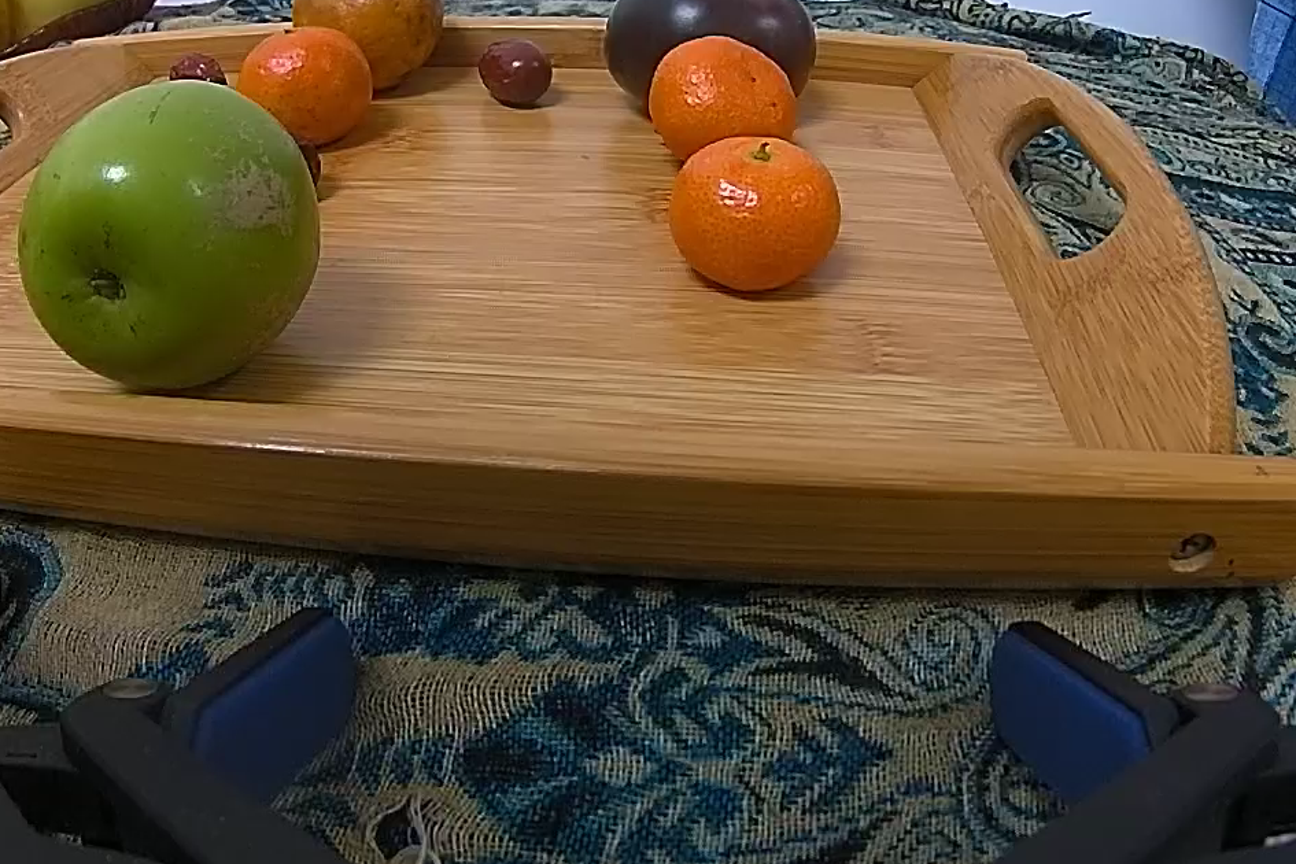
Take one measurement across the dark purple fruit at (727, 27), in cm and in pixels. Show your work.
Real size: about 6.4 cm
Opposite edges: (604, 38), (809, 20)
Size in the image = sqrt((809 - 604)^2 + (38 - 20)^2) = 206 px
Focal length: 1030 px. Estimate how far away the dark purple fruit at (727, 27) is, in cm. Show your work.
Distance = focal length * real size / size in the image = 1030 * 6.4 / 206 = 32.0 cm
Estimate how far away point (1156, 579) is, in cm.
15.7
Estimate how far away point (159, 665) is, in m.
0.147
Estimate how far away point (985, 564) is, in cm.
15.5
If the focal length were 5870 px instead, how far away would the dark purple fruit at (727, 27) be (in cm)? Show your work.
Distance = focal length * real size / size in the image = 5870 * 6.4 / 206 = 182.4 cm
